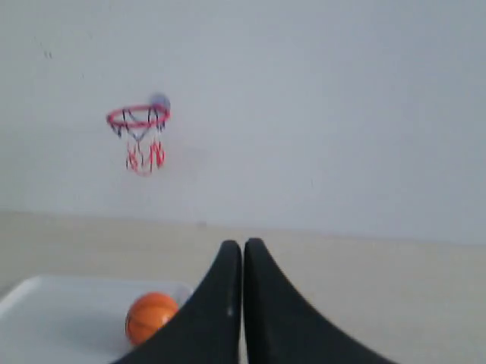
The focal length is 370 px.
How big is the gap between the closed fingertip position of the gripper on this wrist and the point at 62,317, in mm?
467

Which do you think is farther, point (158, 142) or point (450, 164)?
point (158, 142)

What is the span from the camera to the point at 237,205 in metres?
0.72

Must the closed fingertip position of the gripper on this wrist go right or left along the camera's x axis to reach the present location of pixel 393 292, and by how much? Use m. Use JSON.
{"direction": "right", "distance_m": 0.213}

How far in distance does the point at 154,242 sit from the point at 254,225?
0.622 feet

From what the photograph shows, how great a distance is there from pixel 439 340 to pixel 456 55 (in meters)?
0.41

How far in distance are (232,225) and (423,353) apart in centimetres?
39.1

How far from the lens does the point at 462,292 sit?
52.8 centimetres

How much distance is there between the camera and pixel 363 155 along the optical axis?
0.64 meters

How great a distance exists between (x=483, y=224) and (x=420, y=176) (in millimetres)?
137

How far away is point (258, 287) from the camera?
3.44 inches

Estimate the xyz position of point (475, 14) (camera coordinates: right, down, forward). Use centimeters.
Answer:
(34.1, -22.4, 54.9)

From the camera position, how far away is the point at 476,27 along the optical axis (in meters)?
0.56

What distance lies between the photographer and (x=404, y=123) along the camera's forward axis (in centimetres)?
61.6

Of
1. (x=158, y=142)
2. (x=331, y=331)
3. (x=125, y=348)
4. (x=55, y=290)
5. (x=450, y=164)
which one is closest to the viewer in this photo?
(x=331, y=331)

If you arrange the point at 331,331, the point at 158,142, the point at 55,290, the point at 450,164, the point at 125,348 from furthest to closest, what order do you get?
1. the point at 158,142
2. the point at 450,164
3. the point at 55,290
4. the point at 125,348
5. the point at 331,331

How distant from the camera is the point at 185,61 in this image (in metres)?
0.65

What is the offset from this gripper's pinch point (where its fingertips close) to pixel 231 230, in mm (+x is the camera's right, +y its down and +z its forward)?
(-20, 91, 604)

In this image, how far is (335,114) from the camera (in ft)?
2.07

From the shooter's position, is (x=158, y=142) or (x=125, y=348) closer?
(x=125, y=348)

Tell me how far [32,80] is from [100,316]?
0.48 metres

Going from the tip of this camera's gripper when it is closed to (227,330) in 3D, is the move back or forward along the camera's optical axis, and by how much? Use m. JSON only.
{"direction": "back", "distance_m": 0.050}

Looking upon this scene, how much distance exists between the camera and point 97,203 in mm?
776

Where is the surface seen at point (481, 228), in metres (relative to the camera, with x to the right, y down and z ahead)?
(0.408, 0.103, 0.643)

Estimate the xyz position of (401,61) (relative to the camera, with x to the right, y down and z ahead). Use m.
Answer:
(0.249, -0.165, 0.589)

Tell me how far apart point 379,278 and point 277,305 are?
1.776ft

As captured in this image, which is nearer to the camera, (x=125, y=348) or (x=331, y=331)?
(x=331, y=331)
